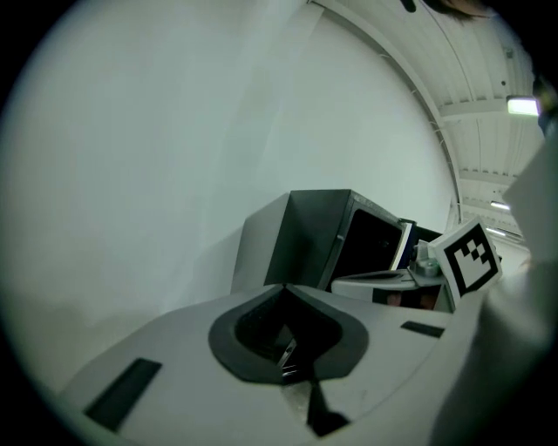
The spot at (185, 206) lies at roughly 40.3 centimeters from the camera.
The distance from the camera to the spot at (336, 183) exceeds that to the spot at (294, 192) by 10.6 centimeters.
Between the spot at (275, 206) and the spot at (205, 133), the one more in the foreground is the spot at (205, 133).
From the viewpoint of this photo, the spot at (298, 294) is 8.7 centimeters away.
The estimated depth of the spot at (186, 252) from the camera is 43.3 centimeters.
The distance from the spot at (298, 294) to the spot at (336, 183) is 69.7 centimeters.
